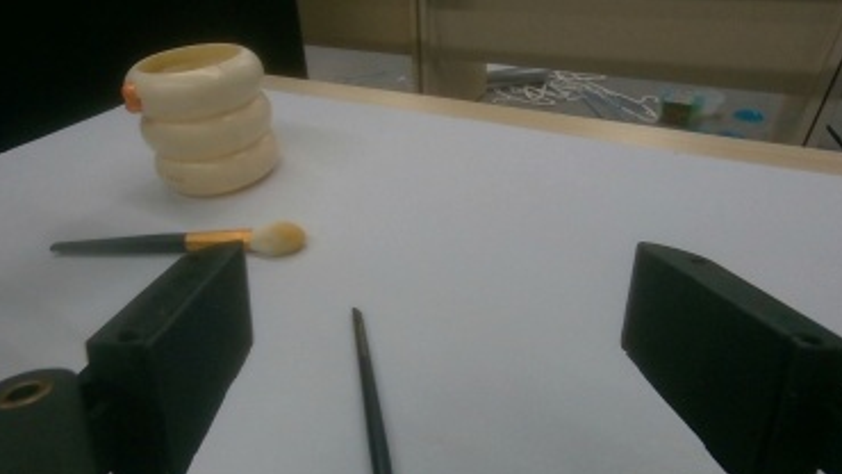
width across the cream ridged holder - 9.7 cm
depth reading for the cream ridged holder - 34.5 cm
